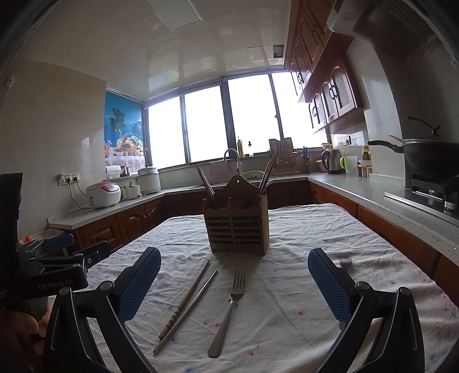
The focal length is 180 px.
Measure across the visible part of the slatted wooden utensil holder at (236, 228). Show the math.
Physical size ≈ 19.2 cm
Opposite edges: (233, 176), (237, 252)
Size in pixels = √((237 - 233)² + (252 - 176)²) = 76 px
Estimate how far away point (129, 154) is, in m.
2.115
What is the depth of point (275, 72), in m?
1.999
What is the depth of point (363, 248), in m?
0.306
